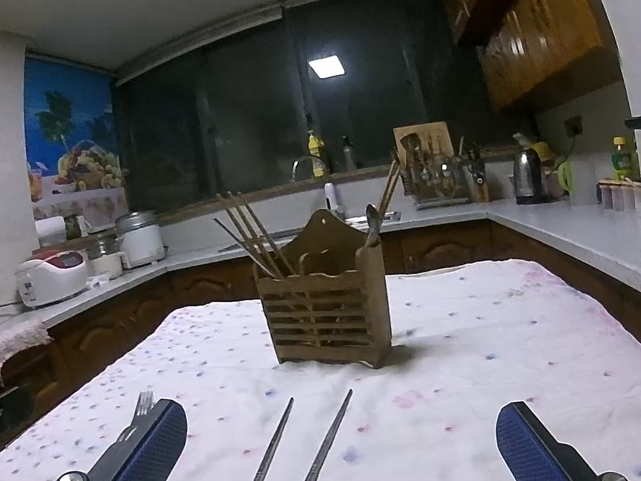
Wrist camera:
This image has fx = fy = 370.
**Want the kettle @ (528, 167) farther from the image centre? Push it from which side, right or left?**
Left

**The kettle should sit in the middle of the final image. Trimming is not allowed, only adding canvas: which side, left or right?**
Right

